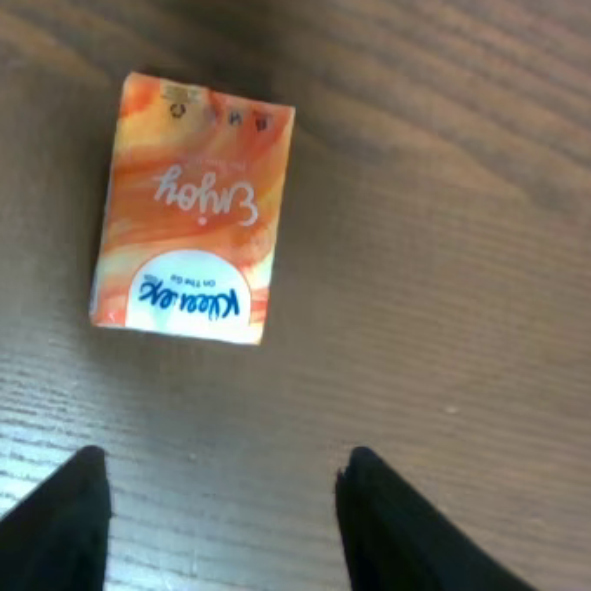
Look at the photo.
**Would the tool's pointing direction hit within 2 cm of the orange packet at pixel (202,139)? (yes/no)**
No

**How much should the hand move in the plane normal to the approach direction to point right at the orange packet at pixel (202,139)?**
Left by 0.4 cm; up by 3.6 cm

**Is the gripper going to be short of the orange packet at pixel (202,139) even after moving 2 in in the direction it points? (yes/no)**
Yes

